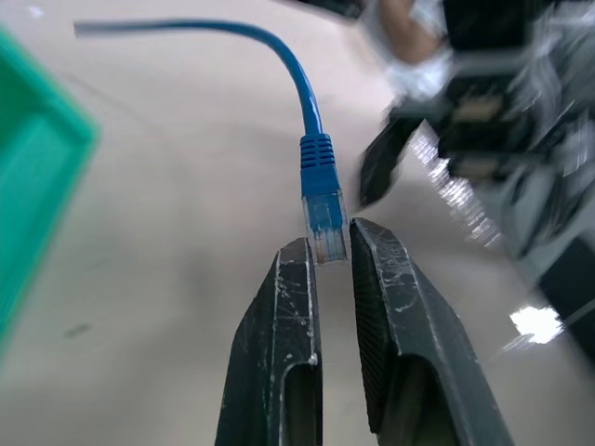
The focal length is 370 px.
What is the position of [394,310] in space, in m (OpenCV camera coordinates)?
(0.017, 0.015, 0.062)

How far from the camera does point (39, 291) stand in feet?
0.432

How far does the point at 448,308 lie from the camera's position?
0.067 meters

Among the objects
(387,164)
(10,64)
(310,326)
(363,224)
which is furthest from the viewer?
(387,164)

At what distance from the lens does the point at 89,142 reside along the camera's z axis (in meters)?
0.168

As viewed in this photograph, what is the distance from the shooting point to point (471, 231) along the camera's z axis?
0.832ft

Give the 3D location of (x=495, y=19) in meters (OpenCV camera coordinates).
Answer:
(0.089, -0.093, 0.163)

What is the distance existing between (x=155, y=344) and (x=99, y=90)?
0.179m

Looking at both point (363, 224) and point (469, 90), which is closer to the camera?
point (363, 224)

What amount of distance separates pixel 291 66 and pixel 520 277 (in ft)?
0.646

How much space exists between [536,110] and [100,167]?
21.6 cm

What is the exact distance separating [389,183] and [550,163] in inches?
3.26

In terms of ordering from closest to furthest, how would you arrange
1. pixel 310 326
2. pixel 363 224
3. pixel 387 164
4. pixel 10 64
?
pixel 310 326, pixel 363 224, pixel 10 64, pixel 387 164

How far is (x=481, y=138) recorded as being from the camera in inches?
7.33

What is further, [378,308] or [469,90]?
[469,90]

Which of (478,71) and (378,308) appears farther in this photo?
(478,71)

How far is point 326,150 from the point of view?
0.371 ft

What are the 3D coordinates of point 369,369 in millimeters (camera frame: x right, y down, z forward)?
(13, 26, 66)

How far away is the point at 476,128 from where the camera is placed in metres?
0.185

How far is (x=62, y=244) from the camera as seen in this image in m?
0.149

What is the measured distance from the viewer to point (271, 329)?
63 mm

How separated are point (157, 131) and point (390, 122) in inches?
5.41

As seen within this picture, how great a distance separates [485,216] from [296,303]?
24.7cm
